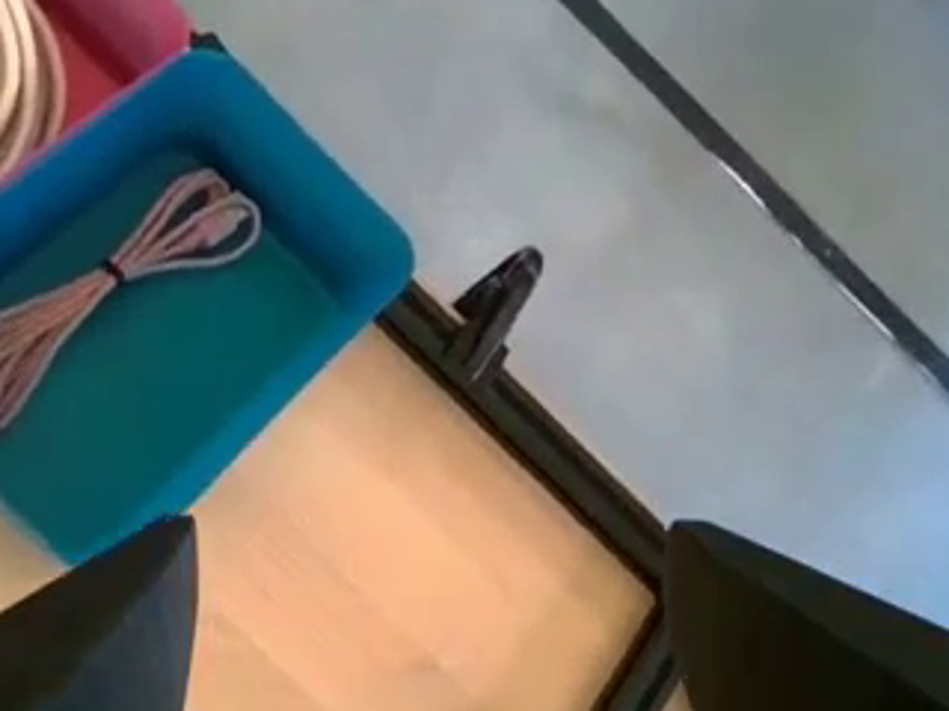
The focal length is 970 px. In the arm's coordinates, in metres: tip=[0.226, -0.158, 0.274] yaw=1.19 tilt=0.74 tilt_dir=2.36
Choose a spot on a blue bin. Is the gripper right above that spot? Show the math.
Blue bin: at (200, 345)
Where the gripper would land: (123, 665)
Offset right in the picture: about 0.022 m
Offset up in the picture: about 0.134 m
Picture right, in the arm's axes = (cos(yaw), sin(yaw)) = (cos(1.19), sin(1.19)) = (0.372, 0.928)
Picture up, in the arm's axes = (-sin(yaw), cos(yaw)) = (-0.928, 0.372)
Move = offset right * picture right + offset up * picture up = 0.022 * (0.372, 0.928) + 0.134 * (-0.928, 0.372) = (-0.116, 0.070) m
Target = tip + move = (0.226, -0.158) + (-0.116, 0.070) = (0.110, -0.088) m
Length of the move = sqrt((-0.116)^2 + 0.070^2) = 0.135 m
Lined up (within 0.02 m)? 0.135 >= 0.02, so no
